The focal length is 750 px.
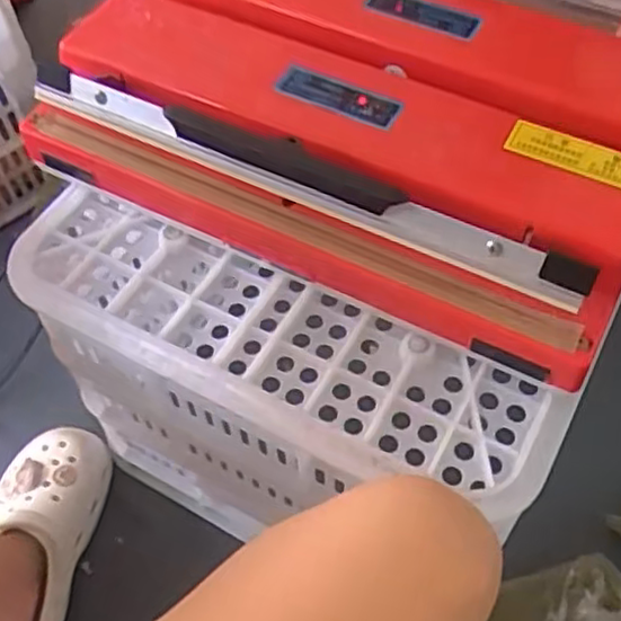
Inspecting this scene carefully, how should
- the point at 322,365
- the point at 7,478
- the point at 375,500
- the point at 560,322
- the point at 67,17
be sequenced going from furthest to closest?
the point at 67,17 > the point at 7,478 > the point at 322,365 > the point at 560,322 > the point at 375,500

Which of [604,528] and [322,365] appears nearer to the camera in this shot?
[322,365]

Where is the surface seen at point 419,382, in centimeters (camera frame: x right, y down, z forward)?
(7.2, 4.7, 49.7)

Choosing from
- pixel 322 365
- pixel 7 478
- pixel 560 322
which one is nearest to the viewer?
pixel 560 322

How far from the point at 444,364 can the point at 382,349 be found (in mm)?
43

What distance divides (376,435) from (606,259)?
0.578 feet

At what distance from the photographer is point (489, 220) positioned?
17.16 inches

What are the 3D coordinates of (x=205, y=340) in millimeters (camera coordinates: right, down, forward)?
(-73, 21, 524)

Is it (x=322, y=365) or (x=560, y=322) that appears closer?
(x=560, y=322)

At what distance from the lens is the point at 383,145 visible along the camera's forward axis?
49.1 cm

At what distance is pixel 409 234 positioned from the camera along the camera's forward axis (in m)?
0.447

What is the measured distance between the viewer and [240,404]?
0.491 m

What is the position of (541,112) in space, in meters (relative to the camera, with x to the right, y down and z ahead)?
(0.152, -0.130, 0.495)

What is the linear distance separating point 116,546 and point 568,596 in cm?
42.4

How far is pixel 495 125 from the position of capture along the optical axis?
1.607ft

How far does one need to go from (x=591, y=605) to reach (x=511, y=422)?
0.682ft

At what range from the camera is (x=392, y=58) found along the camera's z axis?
53.0 cm

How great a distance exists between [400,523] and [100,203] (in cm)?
34.1

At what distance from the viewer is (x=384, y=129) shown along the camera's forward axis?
1.640 feet

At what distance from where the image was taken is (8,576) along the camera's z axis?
64.7 centimetres

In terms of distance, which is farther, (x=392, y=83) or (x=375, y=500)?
(x=392, y=83)

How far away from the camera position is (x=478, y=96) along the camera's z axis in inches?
19.82

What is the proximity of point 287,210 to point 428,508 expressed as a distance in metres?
0.214
